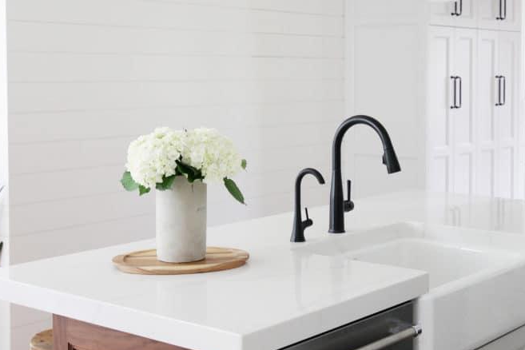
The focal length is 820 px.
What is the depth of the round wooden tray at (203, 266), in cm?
204.3
